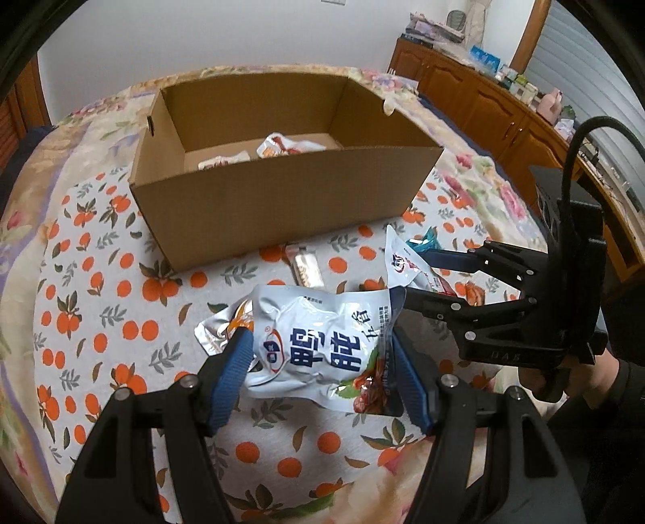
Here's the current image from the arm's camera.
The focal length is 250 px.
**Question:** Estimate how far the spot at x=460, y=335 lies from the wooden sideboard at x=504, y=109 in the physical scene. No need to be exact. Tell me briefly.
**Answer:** Around 57 inches, point to point.

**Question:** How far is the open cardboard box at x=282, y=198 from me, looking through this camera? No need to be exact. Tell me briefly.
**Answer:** About 8 inches.

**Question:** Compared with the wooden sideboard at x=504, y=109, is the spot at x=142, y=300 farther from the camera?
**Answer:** No.

